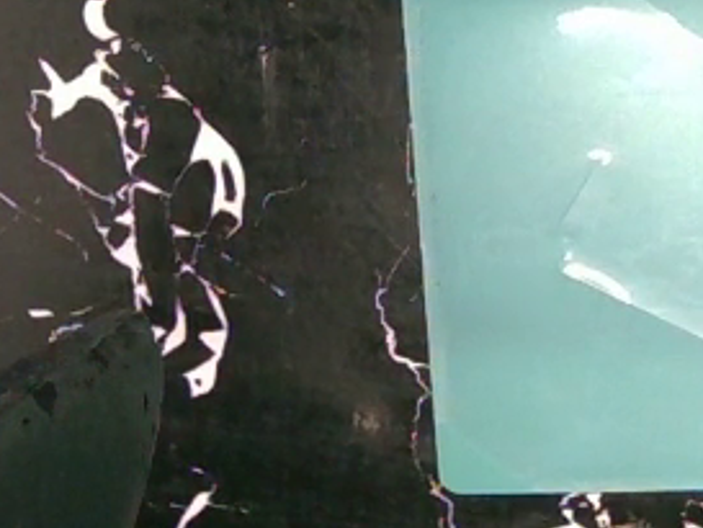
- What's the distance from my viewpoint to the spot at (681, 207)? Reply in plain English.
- The distance from the camera to the spot at (681, 207) comes out to 26.7 cm.
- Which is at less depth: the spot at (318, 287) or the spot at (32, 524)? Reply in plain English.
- Between the spot at (318, 287) and the spot at (32, 524), the one more in the foreground is the spot at (32, 524).
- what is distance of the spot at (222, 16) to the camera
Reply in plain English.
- From the lens, the spot at (222, 16) is about 26.1 cm away.
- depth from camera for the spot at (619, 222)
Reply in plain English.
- The spot at (619, 222) has a depth from the camera of 27.1 cm.
